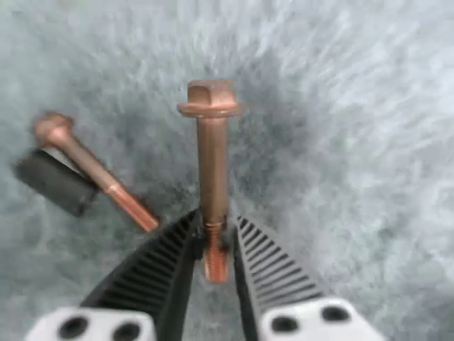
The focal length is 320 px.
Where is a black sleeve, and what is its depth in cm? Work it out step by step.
Position in the image: (52, 183)
Edge pixels: (23, 158), (89, 202)
Span in pixels = √((89 − 23)² + (202 − 158)²) = 79 px
True span ≈ 4.0 cm
Depth = focal length × true span / span in pixels = 320 × 4.0 / 79 = 16.2 cm
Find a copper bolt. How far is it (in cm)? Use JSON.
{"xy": [211, 149], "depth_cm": 10.6}
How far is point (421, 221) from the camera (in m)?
0.16
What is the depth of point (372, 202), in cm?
16.3
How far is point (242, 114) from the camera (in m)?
0.16
